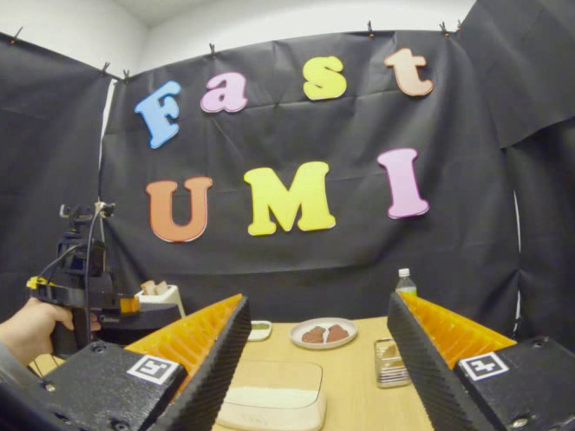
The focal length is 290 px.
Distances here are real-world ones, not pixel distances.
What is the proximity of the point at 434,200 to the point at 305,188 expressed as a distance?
20.14 inches

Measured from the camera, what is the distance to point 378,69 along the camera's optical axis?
102.6 centimetres

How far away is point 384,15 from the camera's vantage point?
1171mm

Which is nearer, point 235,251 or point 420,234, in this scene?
point 420,234

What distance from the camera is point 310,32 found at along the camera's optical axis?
3.731 ft

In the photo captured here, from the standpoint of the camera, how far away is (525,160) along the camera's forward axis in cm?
71.2

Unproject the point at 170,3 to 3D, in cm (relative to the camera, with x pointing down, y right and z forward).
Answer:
(-201.2, -109.9, 153.7)

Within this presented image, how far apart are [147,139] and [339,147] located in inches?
35.69

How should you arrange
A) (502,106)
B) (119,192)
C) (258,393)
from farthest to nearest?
(119,192)
(502,106)
(258,393)

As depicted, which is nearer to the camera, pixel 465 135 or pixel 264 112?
pixel 465 135

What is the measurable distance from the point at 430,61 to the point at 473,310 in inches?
49.60

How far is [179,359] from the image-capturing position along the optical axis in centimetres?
8.9

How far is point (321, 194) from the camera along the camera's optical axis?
1078mm

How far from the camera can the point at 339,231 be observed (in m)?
1.05

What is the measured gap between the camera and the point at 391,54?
1.01 metres

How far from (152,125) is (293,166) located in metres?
0.74

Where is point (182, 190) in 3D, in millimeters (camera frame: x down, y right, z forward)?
(-115, -461, 1148)

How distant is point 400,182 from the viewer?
0.99 m

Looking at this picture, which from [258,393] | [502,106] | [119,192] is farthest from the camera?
[119,192]

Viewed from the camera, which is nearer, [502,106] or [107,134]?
[502,106]

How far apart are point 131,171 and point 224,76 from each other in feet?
2.20

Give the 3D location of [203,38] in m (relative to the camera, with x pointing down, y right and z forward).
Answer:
(-1.424, -0.657, 1.557)

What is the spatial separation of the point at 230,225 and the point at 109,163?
72.3cm
